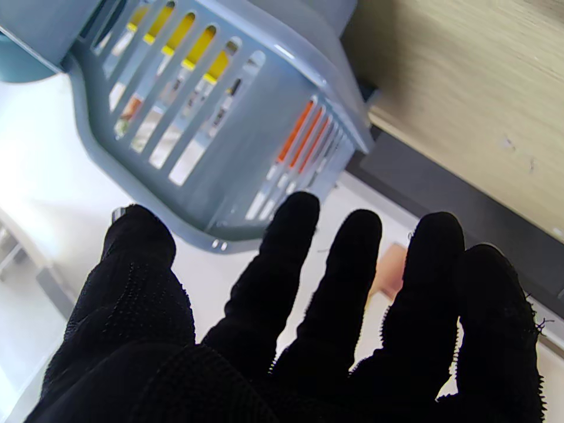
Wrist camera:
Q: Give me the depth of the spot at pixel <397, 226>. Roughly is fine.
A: 0.58 m.
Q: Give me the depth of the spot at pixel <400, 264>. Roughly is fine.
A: 0.57 m.
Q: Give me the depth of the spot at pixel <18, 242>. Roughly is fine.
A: 0.88 m.
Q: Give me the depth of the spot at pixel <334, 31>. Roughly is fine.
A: 0.22 m.
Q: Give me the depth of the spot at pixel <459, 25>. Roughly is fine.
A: 0.18 m.
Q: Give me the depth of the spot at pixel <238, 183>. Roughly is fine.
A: 0.21 m.
